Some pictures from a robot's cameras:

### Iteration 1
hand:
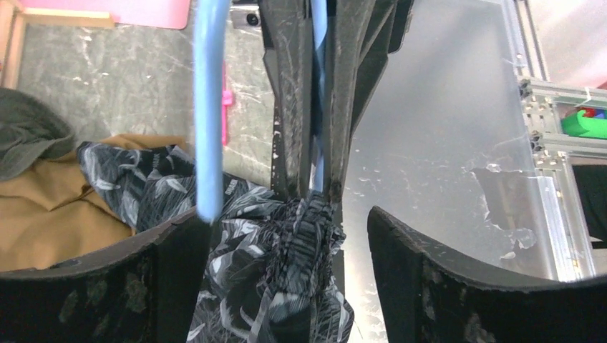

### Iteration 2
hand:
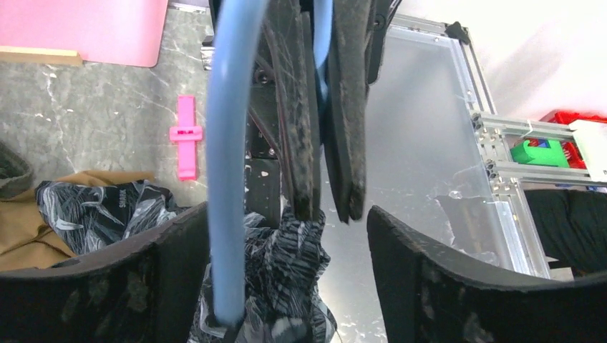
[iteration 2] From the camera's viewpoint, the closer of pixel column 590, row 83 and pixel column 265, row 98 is pixel column 265, row 98.

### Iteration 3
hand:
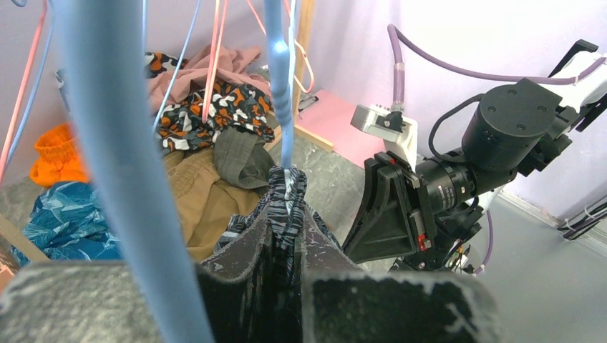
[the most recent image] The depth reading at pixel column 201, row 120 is 659 mm.
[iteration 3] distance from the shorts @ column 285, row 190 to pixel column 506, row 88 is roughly 255 mm

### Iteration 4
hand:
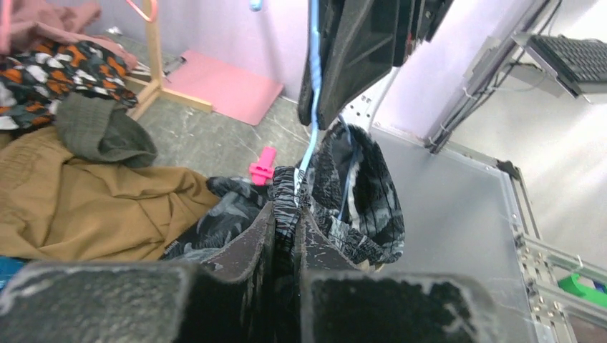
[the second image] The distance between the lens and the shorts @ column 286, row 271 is 125 mm.
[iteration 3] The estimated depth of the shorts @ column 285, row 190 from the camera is 125 mm.
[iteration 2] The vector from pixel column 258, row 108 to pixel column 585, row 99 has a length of 1952 mm.
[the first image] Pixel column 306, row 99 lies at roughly 84 mm from the camera.
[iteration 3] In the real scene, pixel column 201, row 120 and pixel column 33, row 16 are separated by 324 mm, point to point.
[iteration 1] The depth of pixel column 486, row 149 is 578 mm.
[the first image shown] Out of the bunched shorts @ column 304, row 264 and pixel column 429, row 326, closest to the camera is pixel column 429, row 326.
